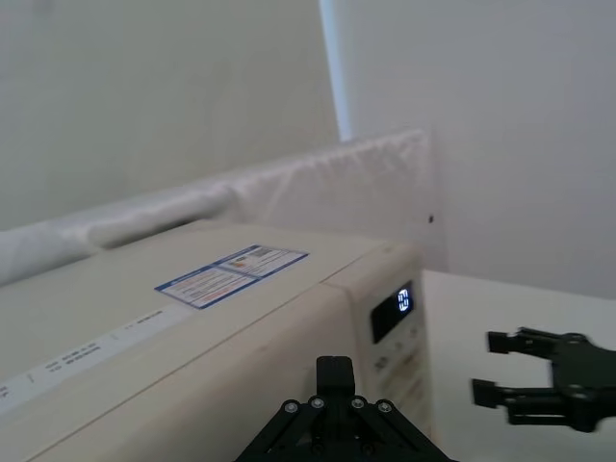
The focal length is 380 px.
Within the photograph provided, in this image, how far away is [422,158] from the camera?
0.80m

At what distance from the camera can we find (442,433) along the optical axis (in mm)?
398

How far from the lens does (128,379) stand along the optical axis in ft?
0.53

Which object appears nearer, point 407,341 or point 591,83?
point 407,341

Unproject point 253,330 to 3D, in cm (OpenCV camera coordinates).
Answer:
(-2.8, 4.9, 18.9)

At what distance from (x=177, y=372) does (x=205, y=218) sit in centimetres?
32.8

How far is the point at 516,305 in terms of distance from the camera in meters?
0.59

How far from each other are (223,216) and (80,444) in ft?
1.22

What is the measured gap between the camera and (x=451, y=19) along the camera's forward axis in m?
0.72

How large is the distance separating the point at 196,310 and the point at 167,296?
0.04 metres

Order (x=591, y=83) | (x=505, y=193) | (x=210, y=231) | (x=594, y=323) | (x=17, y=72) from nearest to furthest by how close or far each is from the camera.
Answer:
(x=210, y=231)
(x=17, y=72)
(x=594, y=323)
(x=591, y=83)
(x=505, y=193)

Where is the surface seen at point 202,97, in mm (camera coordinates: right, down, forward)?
(-178, -219, 623)

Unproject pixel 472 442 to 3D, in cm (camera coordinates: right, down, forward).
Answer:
(16.2, 21.2, 38.1)

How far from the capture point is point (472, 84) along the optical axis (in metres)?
0.74

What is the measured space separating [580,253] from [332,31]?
69.5 centimetres

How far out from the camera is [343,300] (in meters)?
0.22

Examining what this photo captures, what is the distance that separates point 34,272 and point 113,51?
0.33 m

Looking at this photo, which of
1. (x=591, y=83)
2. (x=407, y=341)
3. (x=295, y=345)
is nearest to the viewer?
(x=295, y=345)

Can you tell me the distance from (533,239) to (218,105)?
0.65 metres

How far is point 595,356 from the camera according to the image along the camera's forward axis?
27.8 cm

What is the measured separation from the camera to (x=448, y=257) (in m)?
0.88

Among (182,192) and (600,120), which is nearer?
(182,192)

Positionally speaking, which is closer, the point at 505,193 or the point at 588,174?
the point at 588,174
